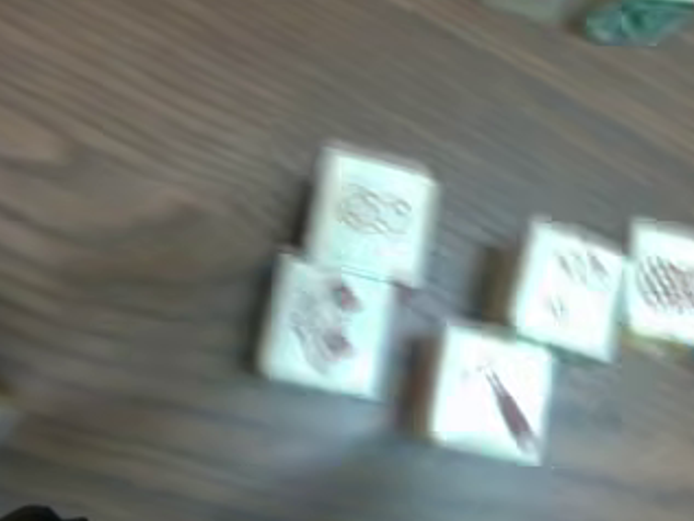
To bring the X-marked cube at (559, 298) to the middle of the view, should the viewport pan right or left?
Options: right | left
right
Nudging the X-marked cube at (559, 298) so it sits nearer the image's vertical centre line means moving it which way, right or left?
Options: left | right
left
